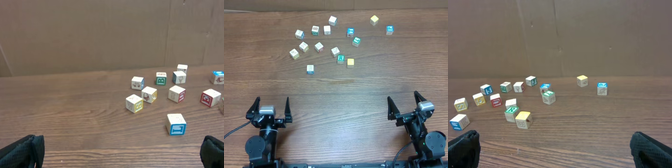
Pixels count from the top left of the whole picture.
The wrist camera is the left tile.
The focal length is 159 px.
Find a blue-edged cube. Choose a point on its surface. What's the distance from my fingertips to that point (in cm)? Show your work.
Where the fingertips would meet: at (114, 144), depth ≈ 9.5 cm
Blue-edged cube: at (176, 123), depth ≈ 30.4 cm
Ahead = object depth - fingertip depth = 30.4 - 9.5 = 20.9 cm
Right of the fingertips ≈ 11.6 cm
Down from the fingertips ≈ 3.4 cm
Straight-line distance = √(ahead² + right² + down²) = √(20.9² + 11.6² + 3.4²) = 24.1 cm
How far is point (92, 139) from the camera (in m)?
0.322
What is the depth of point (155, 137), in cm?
31.5
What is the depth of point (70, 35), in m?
0.597
